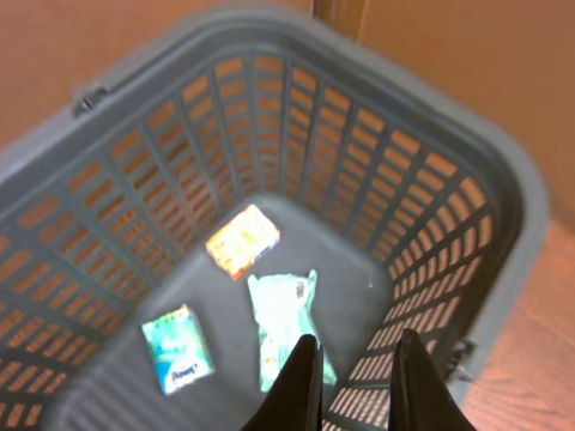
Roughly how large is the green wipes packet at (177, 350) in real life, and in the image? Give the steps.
True size: about 7.4 cm
Opposite edges: (165, 314), (189, 383)
Apparent size = sqrt((189 - 165)^2 + (383 - 314)^2) = 73 px
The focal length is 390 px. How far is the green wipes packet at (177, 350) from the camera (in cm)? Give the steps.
Depth = focal length * true size / apparent size = 390 * 7.4 / 73 = 39.5 cm
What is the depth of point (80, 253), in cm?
30.9
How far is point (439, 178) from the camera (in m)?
0.325
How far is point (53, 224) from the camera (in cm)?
27.2
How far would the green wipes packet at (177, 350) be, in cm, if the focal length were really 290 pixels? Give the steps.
Depth = focal length * true size / apparent size = 290 * 7.4 / 73 = 29.4 cm
